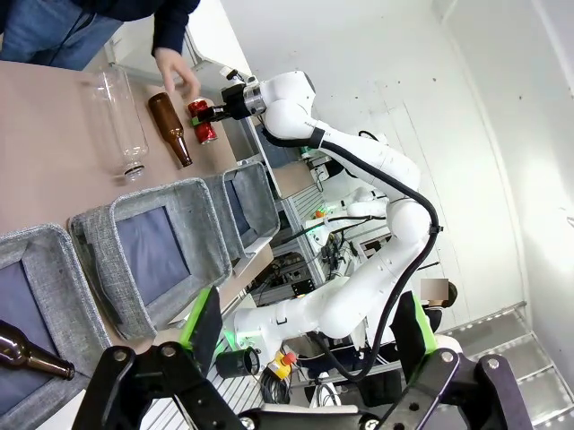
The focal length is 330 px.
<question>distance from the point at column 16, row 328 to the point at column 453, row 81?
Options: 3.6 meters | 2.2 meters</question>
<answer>3.6 meters</answer>
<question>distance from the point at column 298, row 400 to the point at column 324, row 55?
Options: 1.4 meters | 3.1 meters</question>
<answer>3.1 meters</answer>
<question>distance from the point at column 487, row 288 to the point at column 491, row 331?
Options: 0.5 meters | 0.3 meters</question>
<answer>0.5 meters</answer>
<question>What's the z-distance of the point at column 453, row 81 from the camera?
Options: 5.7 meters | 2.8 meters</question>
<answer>2.8 meters</answer>
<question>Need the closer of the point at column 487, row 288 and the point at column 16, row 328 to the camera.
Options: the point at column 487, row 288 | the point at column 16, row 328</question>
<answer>the point at column 16, row 328</answer>
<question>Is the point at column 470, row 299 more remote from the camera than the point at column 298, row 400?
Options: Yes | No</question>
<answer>Yes</answer>
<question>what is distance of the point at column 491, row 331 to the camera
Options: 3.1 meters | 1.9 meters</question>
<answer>3.1 meters</answer>
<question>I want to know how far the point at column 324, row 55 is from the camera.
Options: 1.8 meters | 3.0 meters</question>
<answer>3.0 meters</answer>
